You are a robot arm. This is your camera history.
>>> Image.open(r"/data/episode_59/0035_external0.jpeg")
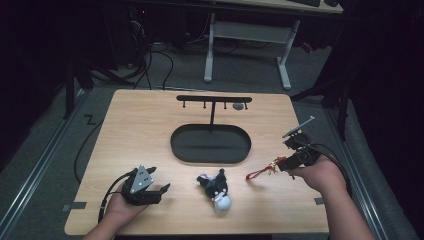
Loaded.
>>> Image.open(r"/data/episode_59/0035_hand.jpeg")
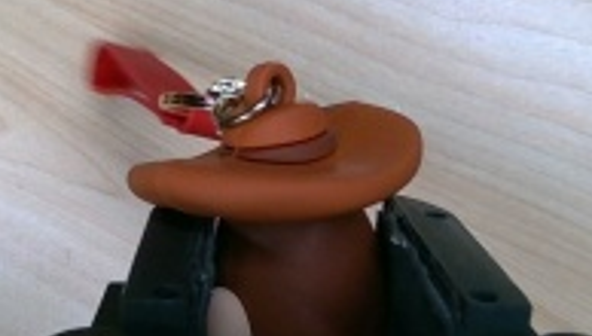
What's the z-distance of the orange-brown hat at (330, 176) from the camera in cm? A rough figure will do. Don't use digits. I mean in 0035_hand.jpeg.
Nine centimetres.
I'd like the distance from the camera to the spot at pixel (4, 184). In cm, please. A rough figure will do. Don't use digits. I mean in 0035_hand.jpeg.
Twenty-three centimetres.
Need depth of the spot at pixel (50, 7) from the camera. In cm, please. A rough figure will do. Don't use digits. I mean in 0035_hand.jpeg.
Twenty-four centimetres.
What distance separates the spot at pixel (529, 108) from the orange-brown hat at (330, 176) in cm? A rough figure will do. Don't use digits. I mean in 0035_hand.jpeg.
Seventeen centimetres.
